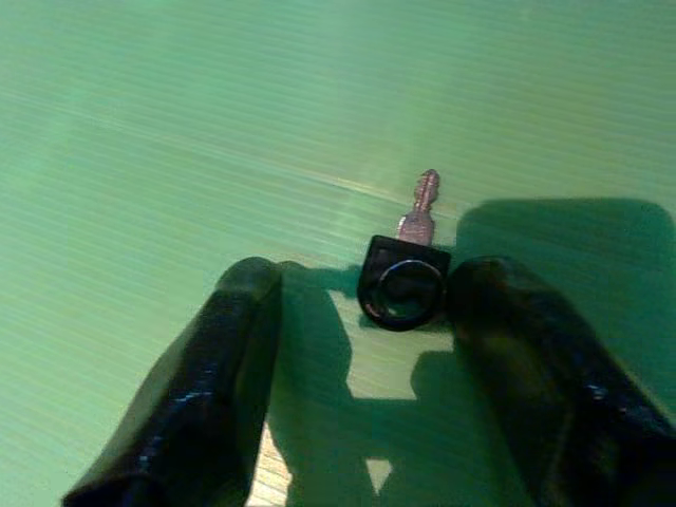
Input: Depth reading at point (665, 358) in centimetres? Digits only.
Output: 9.3
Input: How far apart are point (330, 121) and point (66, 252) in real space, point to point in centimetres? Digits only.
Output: 9.1
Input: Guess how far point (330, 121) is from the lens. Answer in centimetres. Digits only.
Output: 12.2
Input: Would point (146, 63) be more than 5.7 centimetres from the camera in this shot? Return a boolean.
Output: true
